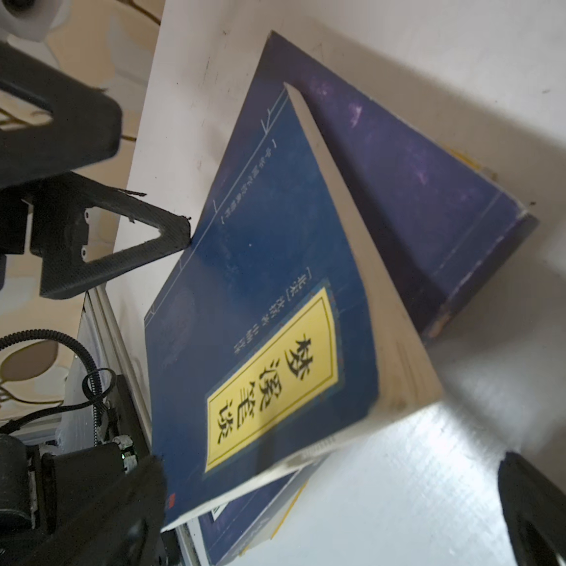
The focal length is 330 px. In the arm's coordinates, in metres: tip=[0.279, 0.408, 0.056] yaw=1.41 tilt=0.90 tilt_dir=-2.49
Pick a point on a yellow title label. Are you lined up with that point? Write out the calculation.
Yellow title label: at (272, 381)
Where the gripper would land if it went straight down: (408, 436)
Error right in the picture ≈ -0.025 m
Error up in the picture ≈ 0.023 m
Picture right, in the arm's axes = (cos(yaw), sin(yaw)) = (cos(1.41), sin(1.41)) = (0.160, 0.987)
Picture up, in the arm's axes = (-sin(yaw), cos(yaw)) = (-0.987, 0.160)
Move = error right × picture right + error up × picture up = -0.025 × (0.160, 0.987) + 0.023 × (-0.987, 0.160) = (-0.027, -0.021) m
Goal = tip + move = (0.279, 0.408) + (-0.027, -0.021) = (0.252, 0.387) m
Distance to move = √((-0.027)² + (-0.021)²) = 0.034 m
Lined up (within 0.02 m)? 0.034 ≥ 0.02, so no
